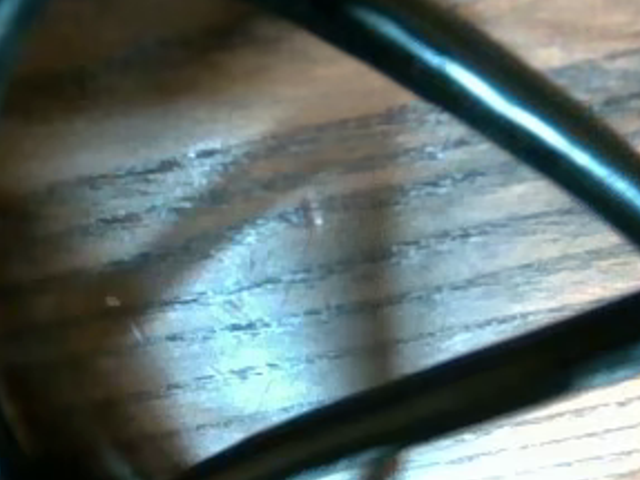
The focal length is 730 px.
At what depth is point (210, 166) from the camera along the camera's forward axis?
2.07 inches

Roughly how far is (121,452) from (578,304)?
1.97 inches

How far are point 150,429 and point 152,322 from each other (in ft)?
0.058

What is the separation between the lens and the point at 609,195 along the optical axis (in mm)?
57

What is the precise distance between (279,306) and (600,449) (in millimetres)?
55

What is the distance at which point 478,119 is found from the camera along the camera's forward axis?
51mm

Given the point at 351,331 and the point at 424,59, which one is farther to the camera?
the point at 351,331

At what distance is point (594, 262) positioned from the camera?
66 millimetres

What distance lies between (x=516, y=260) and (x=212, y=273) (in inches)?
1.05

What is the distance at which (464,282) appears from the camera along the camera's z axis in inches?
2.59

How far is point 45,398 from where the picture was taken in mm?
69

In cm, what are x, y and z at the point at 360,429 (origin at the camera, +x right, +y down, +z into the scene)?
(0.4, 1.8, 7.0)

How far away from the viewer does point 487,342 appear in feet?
0.239

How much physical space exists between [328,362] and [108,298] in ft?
0.075

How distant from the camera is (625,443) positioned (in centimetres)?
9.3

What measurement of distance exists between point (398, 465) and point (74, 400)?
0.131 feet

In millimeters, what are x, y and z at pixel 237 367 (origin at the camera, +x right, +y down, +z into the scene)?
(-8, 12, 70)

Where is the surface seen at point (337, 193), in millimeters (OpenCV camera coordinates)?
(1, -4, 56)

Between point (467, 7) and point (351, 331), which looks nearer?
point (467, 7)

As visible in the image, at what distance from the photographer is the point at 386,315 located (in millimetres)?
68
